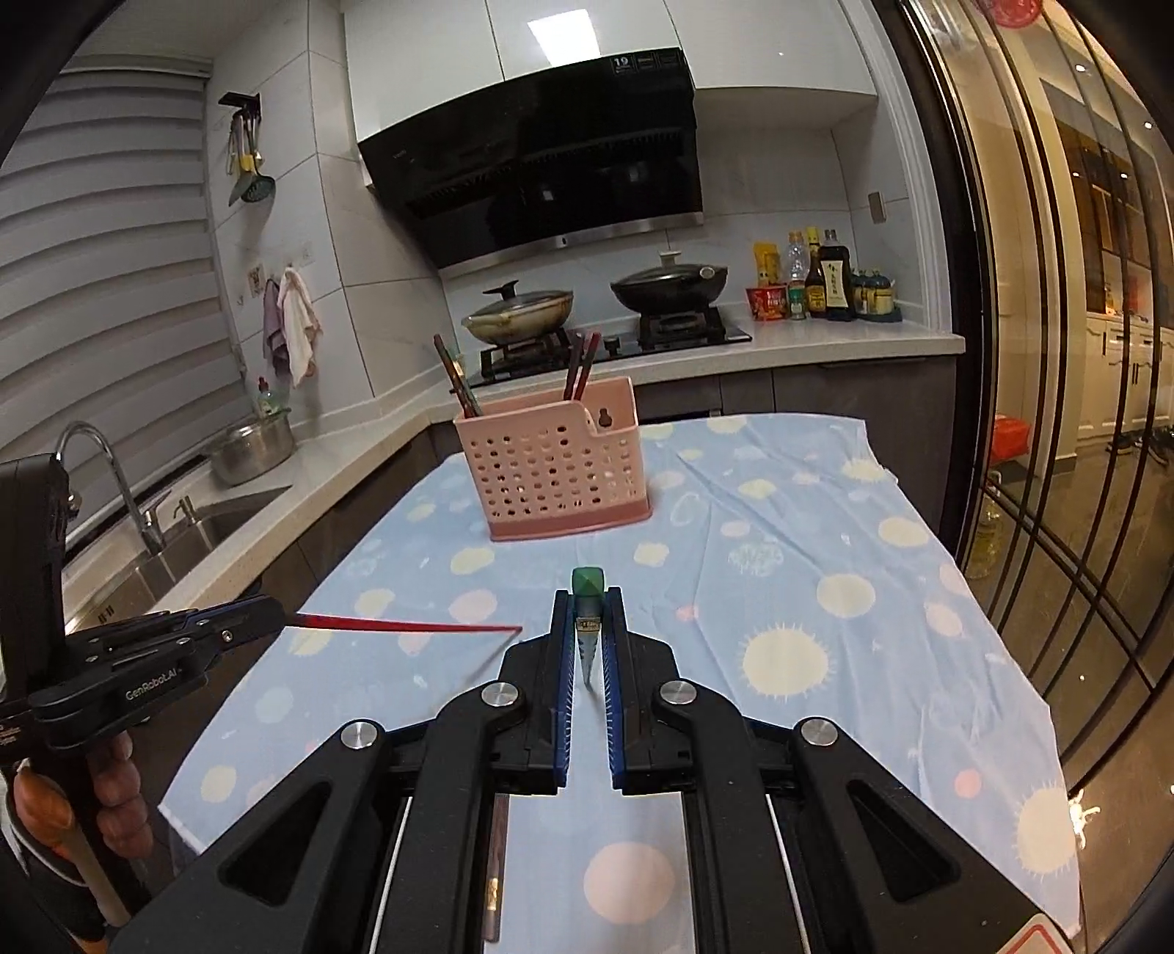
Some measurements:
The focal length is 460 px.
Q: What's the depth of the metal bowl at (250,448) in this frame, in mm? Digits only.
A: 858
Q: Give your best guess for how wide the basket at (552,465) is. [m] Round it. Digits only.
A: 0.18
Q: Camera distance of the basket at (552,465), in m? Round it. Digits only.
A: 0.46
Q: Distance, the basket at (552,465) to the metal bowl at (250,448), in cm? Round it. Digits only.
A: 87
